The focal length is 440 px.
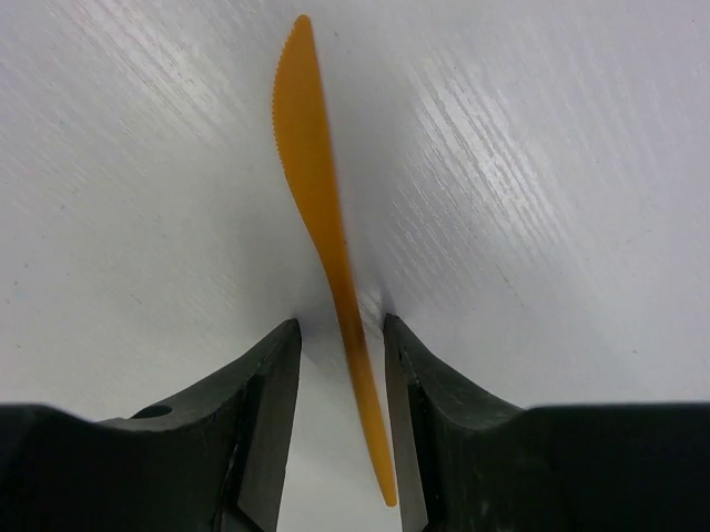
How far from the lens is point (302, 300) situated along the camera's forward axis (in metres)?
0.14

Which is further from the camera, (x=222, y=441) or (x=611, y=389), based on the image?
(x=611, y=389)

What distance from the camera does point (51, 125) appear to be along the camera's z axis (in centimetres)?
11.3

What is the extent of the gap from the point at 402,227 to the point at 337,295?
30 millimetres

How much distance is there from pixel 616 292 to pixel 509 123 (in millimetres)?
67

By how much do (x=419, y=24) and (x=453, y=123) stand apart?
2.4 centimetres

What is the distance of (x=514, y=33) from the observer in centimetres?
10.1

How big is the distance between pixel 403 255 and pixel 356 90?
0.05 metres

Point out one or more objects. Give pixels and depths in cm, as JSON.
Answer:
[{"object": "orange knife", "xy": [311, 166], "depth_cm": 11.7}]

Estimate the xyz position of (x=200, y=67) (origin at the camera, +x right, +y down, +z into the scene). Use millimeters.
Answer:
(-38, -49, 105)

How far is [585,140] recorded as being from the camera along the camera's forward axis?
0.11 metres

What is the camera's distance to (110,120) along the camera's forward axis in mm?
112

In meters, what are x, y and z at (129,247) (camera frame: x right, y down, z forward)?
(-0.068, -0.006, 0.131)

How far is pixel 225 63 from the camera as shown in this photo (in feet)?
0.34

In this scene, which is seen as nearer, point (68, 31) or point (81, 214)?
point (68, 31)

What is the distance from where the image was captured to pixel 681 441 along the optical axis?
3.2cm

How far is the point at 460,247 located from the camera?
130 millimetres

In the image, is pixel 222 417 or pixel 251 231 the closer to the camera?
pixel 222 417
